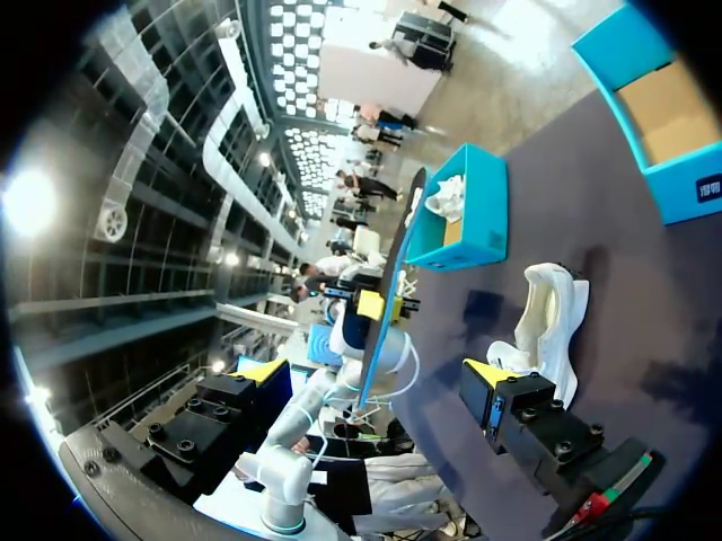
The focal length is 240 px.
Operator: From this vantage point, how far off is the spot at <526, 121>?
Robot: Approx. 1.36 m.
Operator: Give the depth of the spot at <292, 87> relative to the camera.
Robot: Approx. 4.76 m.
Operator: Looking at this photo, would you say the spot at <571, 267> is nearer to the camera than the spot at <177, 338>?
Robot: Yes.
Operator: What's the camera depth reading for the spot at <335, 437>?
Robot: Approx. 2.76 m.
